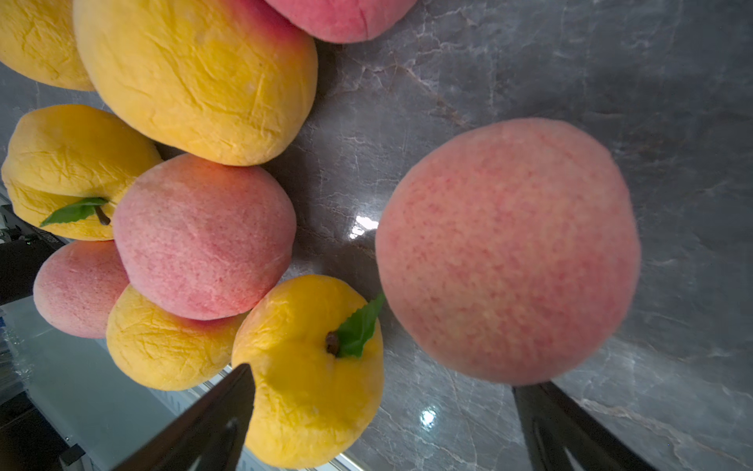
the leafed yellow peach at 310,375 horizontal side vs hand - left
Hand cam up/down from the gripper's centerline for the lone pink peach at 504,253 - up
the lone pink peach at 504,253 left-right offset from the jaws - 3 centimeters right
the leafed yellow peach at 310,375 ahead of fingertips along the approach axis - 1 centimeter
